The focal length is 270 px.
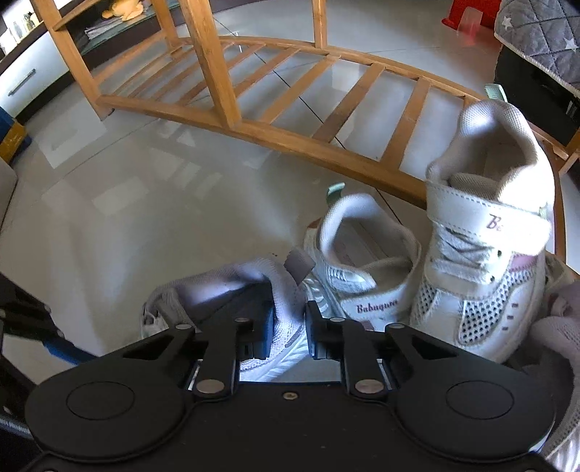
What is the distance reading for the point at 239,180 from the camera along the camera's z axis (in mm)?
254

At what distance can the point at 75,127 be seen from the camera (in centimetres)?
36.4

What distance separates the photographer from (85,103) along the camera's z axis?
40.3cm

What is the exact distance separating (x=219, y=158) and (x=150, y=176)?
85mm

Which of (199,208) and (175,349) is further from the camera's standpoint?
(199,208)

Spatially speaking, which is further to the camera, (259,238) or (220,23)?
(220,23)

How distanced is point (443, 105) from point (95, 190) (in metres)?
0.468

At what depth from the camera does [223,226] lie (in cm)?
23.5

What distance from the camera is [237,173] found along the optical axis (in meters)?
0.259

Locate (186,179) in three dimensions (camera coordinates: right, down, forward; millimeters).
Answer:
(-108, -64, 263)

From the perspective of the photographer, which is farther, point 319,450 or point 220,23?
point 220,23

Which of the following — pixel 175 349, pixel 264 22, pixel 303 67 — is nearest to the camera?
pixel 175 349

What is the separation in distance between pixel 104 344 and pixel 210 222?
0.157 m

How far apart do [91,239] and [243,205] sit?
0.607ft

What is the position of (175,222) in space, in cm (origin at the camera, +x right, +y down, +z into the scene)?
(-11.0, -1.8, 24.2)

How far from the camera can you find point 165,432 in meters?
0.037

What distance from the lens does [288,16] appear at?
0.465m

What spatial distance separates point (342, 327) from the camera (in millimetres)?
86

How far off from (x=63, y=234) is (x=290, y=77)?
0.369 m

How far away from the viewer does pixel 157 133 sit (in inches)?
11.98

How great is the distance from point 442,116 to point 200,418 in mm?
367

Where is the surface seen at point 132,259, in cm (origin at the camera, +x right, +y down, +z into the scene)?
(-15.3, 1.8, 23.0)

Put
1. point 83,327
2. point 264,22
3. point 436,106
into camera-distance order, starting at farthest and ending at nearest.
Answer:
point 264,22
point 436,106
point 83,327
